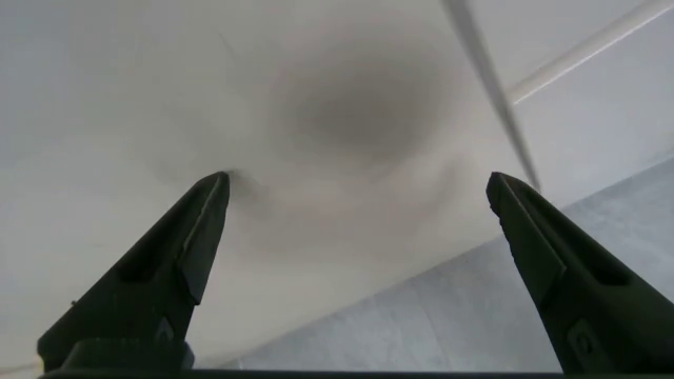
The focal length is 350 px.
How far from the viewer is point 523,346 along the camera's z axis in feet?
1.892
